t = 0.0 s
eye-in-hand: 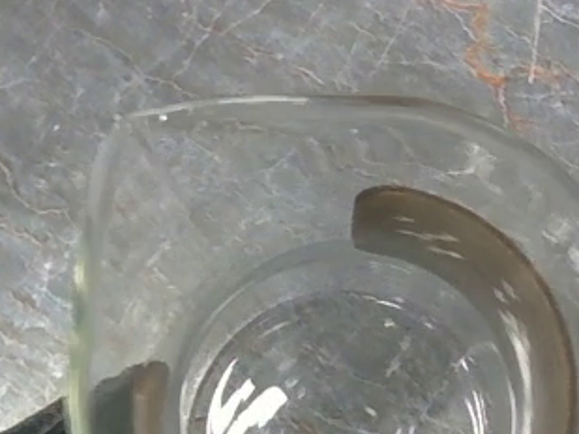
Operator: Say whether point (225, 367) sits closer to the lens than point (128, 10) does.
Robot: Yes.
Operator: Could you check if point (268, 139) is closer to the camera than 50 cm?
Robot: Yes.
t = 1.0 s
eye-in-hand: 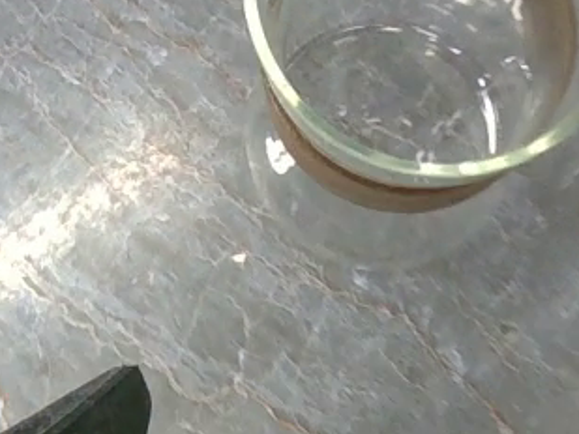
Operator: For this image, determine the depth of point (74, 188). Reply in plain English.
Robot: Roughly 28.2 cm.
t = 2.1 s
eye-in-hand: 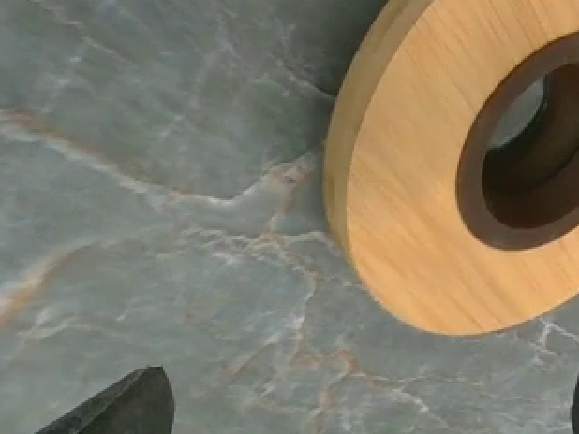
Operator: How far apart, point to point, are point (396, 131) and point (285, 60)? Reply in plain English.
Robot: Somewhere around 3.1 cm.
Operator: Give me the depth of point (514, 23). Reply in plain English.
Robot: 17.4 cm or so.
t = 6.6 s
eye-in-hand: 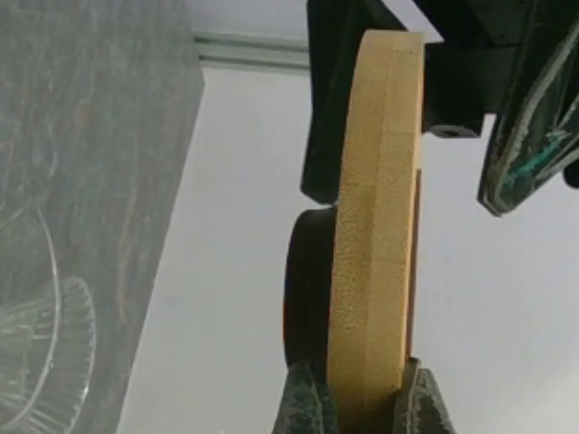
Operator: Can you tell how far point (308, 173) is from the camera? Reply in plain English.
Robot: Estimated at 25.9 cm.
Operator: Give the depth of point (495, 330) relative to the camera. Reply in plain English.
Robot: Roughly 82.3 cm from the viewpoint.
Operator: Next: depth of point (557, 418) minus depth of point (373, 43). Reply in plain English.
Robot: It's 62.2 cm farther away.
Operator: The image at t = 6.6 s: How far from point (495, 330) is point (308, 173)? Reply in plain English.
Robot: It comes to 61.6 cm.
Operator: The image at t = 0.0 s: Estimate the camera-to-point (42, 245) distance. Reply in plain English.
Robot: Its depth is about 24.5 cm.
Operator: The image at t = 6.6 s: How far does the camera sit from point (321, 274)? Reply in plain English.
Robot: About 14.1 cm from the camera.
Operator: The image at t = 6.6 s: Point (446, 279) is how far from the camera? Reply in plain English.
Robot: It's about 85.8 cm away.
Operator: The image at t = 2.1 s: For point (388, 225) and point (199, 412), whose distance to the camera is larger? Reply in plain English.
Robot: Point (199, 412) is the farther one.
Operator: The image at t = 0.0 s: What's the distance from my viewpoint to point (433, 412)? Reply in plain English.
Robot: It's roughly 22.3 cm from the lens.
